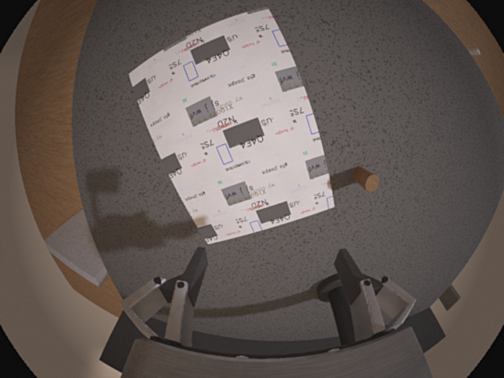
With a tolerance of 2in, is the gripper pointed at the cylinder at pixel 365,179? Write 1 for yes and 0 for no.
0
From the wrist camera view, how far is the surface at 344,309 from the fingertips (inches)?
10.4
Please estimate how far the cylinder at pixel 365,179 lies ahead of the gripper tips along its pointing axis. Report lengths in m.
0.094
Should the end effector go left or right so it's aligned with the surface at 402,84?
right
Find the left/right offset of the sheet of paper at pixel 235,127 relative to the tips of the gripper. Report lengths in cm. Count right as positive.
-4.0
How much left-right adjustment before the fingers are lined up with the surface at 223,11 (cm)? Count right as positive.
-5.6
